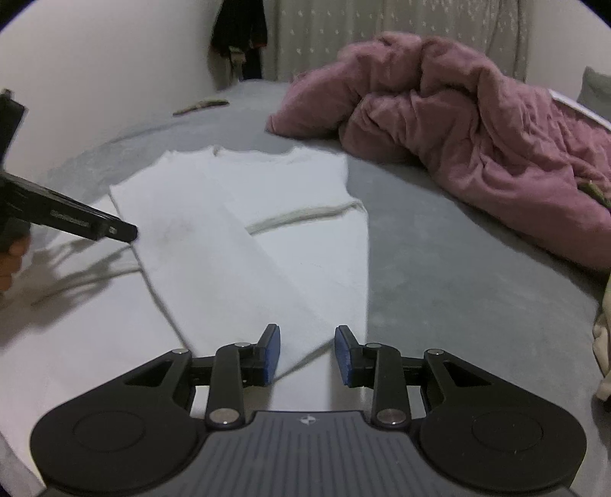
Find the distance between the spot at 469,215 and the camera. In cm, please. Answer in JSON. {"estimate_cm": 30.8}
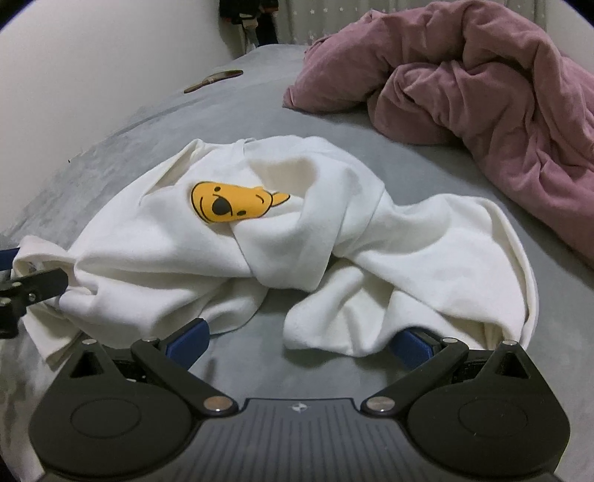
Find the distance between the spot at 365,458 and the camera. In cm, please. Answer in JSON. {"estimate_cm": 4.0}
